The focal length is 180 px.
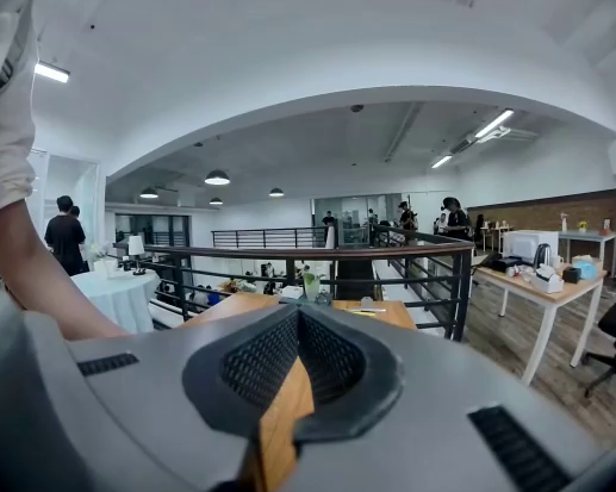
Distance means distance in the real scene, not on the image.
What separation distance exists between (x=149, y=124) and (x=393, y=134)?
516.9 cm

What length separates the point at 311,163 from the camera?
5670 mm

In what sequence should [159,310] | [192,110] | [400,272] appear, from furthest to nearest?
1. [400,272]
2. [159,310]
3. [192,110]

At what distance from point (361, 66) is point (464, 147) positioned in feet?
13.372

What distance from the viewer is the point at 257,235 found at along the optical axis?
6640 millimetres

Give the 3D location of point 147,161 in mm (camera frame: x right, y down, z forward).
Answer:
(-2218, -1087, 1780)

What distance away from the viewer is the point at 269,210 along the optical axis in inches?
250.07

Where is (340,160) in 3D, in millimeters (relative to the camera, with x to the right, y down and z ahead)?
(1089, -2810, 5485)

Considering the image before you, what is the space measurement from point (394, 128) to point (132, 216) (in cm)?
845.6

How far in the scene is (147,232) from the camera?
510.6 cm

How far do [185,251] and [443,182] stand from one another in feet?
22.489

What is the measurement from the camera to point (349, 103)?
1.153 meters

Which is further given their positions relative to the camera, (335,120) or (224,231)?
(224,231)

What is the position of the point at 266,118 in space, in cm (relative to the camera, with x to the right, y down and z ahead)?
(-36.6, -111.4, 132.2)

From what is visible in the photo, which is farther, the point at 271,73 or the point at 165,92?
the point at 165,92

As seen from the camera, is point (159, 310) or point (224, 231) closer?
point (159, 310)

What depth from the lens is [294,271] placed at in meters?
1.358

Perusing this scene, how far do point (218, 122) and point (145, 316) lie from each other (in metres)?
1.799

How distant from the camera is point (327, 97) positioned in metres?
1.086

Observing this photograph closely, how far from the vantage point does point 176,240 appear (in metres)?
6.079

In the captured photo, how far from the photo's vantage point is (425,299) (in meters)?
1.927

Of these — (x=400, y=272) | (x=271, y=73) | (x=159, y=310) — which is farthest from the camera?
(x=400, y=272)

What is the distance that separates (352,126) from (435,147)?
9.068 feet
